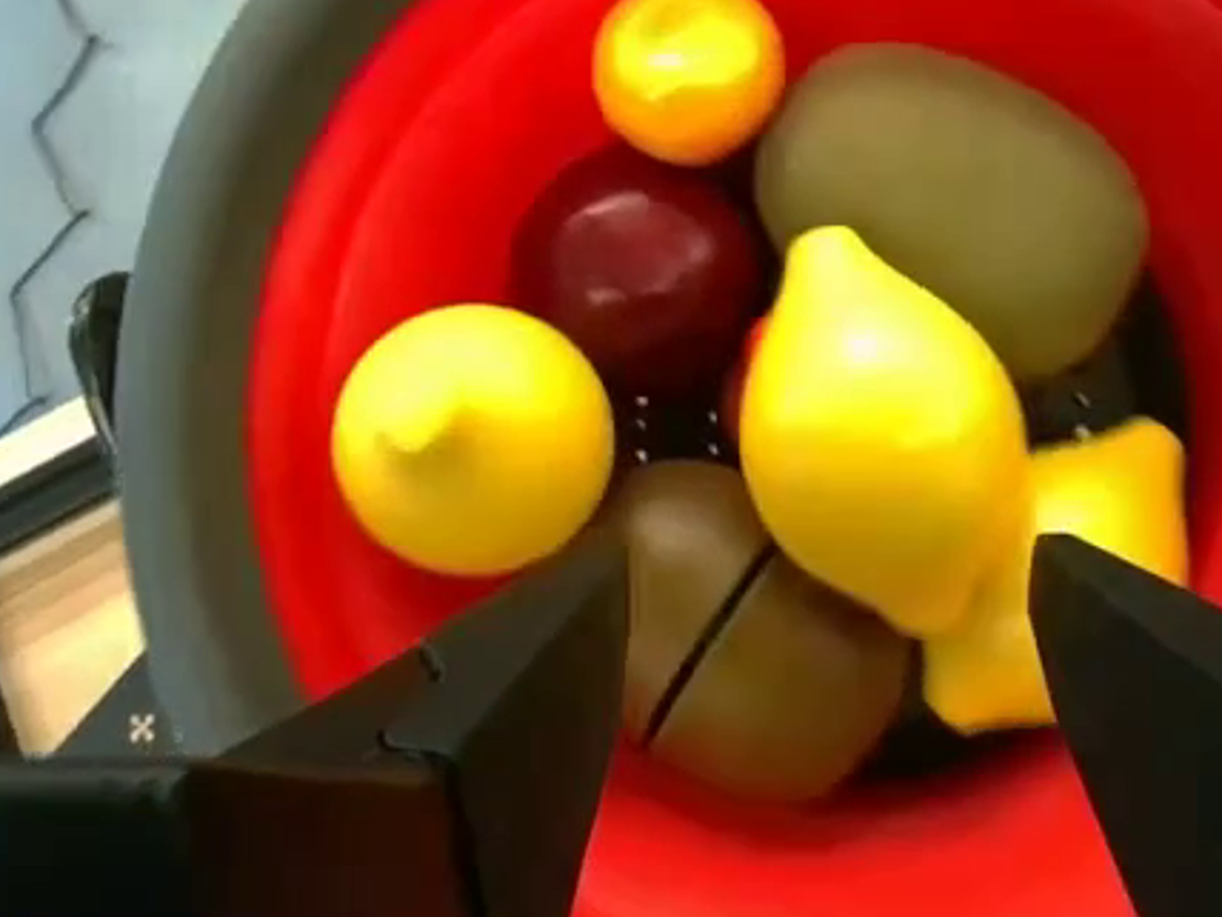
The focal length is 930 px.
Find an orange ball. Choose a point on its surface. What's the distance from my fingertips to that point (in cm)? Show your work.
Where the fingertips would meet: pixel (830, 589), depth ≈ 11.0 cm
Orange ball: pixel (692, 64), depth ≈ 14.7 cm
Ahead = object depth - fingertip depth = 14.7 - 11.0 = 3.7 cm
Right of the fingertips ≈ -1.9 cm
Down from the fingertips ≈ -7.7 cm
Distance = √(ahead² + right² + down²) = √(3.7² + (-1.9)² + (-7.7)²) = 8.8 cm
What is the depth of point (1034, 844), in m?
0.144
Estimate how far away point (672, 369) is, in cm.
16.5
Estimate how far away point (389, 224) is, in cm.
15.6
